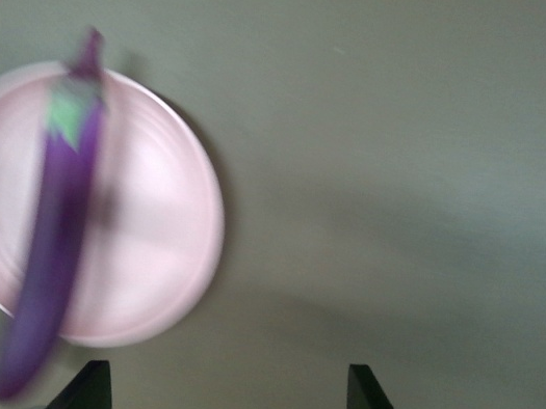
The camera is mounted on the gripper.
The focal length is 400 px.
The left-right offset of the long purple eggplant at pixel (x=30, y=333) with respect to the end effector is 14 centimetres to the left.
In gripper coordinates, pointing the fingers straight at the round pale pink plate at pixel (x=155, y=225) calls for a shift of 6 centimetres to the left and 6 centimetres up.
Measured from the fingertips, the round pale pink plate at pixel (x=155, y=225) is 17 centimetres away.
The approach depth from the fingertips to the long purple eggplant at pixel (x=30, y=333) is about 10 centimetres.
